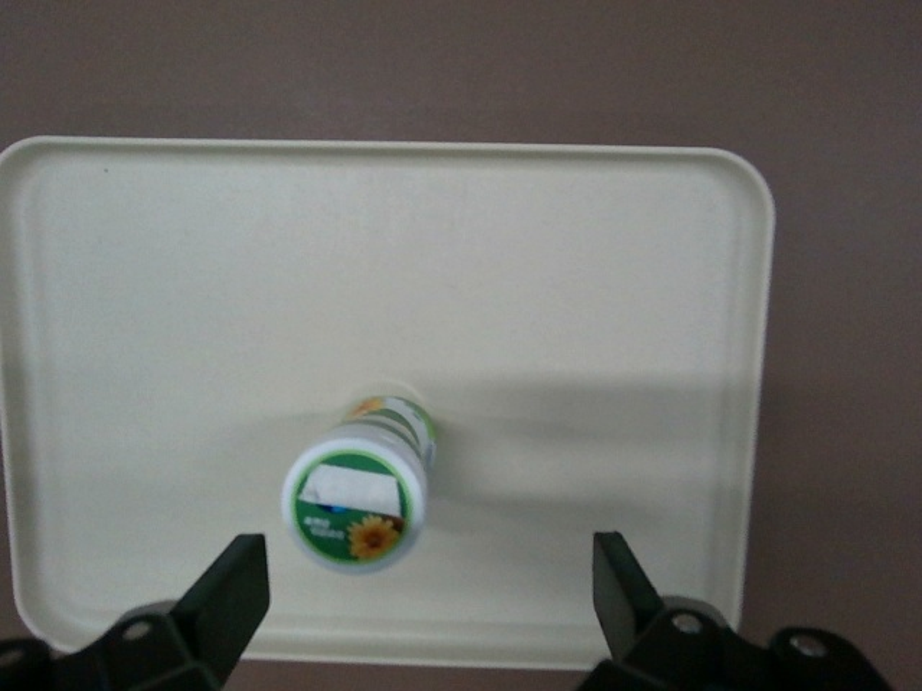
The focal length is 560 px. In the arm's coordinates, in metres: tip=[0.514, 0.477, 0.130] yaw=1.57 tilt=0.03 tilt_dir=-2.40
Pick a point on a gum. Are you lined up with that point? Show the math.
Gum: at (359, 497)
Going straight down, the gripper lands at: (456, 421)
Gap right in the picture ~ -0.024 m
Gap up in the picture ~ 0.005 m (measured in the arm's xy plane; from this camera angle, the point appears below the landing spot)
Picture right, in the arm's axes = (cos(yaw), sin(yaw)) = (cos(1.57), sin(1.57)) = (0.001, 1.000)
Picture up, in the arm's axes = (-sin(yaw), cos(yaw)) = (-1.000, 0.001)
Move = gap right * picture right + gap up * picture up = -0.024 * (0.001, 1.000) + 0.005 * (-1.000, 0.001) = (-0.005, -0.024) m
New position = tip + move = (0.514, 0.477) + (-0.005, -0.024) = (0.509, 0.453) m
Distance to move = sqrt((-0.005)**2 + (-0.024)**2) = 0.025 m
Lined up (within 0.02 m)? 0.025 >= 0.02, so no
